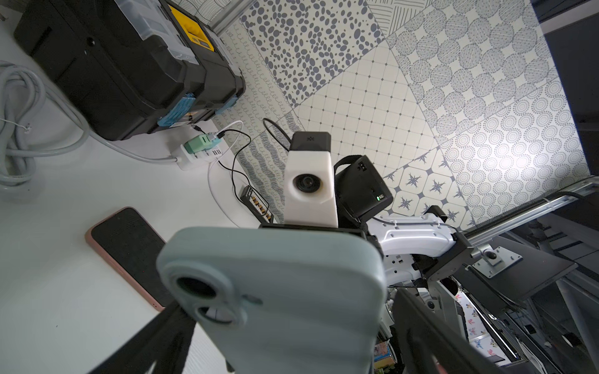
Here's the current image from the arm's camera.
Input: Which direction and how far sideways to align the fingertips with the phone near (123,238)? I need it in cm. Reply in plain English.
Output: 23.5 cm to the left.
Input: The phone near (123,238): still ahead of the fingertips after they advance 30 cm in the direction they face? Answer yes or no.
Output: no
